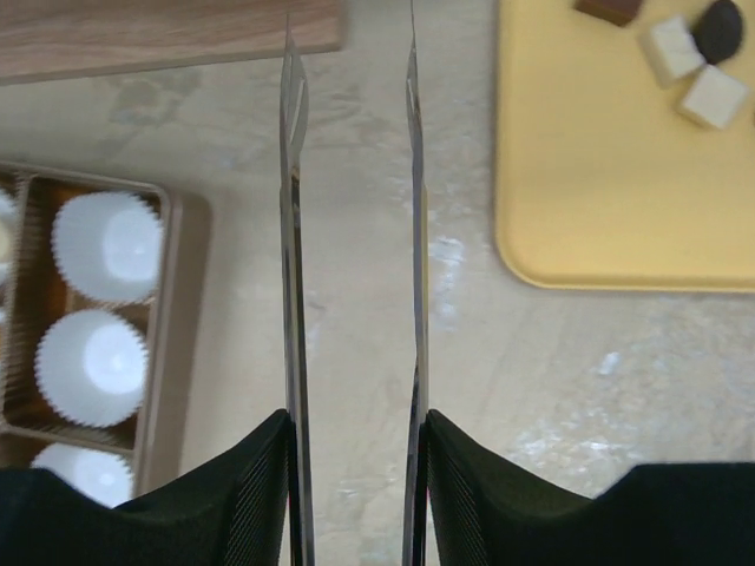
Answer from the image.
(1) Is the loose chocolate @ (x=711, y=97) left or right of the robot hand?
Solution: Right, no doubt.
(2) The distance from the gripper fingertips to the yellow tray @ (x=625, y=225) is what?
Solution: 24 centimetres away.
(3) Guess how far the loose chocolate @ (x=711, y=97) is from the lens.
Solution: Close to 29 centimetres.
